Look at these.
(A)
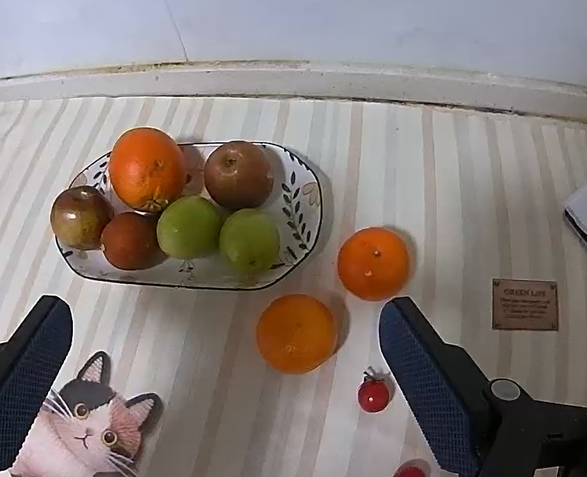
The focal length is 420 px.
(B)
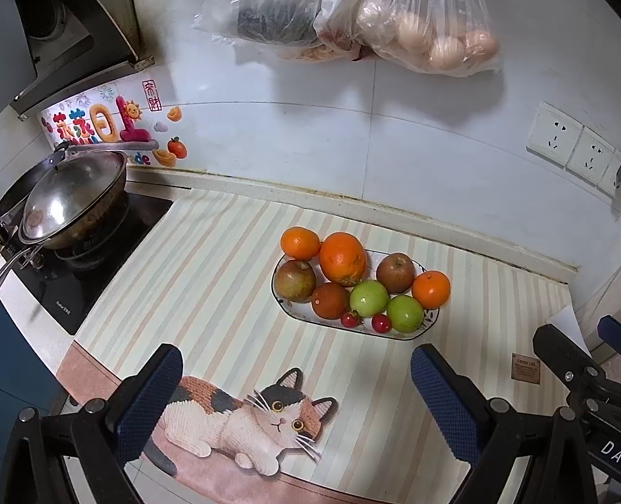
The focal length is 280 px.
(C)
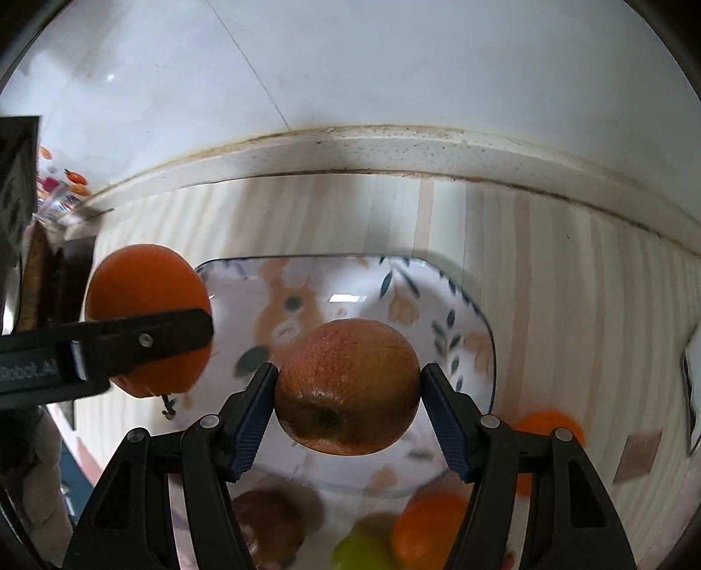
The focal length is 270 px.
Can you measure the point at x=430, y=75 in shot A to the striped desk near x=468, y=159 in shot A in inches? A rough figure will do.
4 in.

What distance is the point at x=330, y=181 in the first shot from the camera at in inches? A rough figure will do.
17 in.

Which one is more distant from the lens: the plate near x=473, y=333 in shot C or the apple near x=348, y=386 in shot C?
The plate.

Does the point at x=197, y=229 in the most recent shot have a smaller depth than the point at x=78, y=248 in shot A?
Yes.

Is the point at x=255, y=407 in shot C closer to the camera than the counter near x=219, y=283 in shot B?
Yes.

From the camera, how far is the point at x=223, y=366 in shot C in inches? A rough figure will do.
8 in.

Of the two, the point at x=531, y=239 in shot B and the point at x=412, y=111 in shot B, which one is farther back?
The point at x=531, y=239 in shot B.

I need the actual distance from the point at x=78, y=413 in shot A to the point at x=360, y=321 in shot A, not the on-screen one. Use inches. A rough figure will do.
11 in.

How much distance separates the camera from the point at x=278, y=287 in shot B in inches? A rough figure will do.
17 in.

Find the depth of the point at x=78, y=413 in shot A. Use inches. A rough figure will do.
14 in.

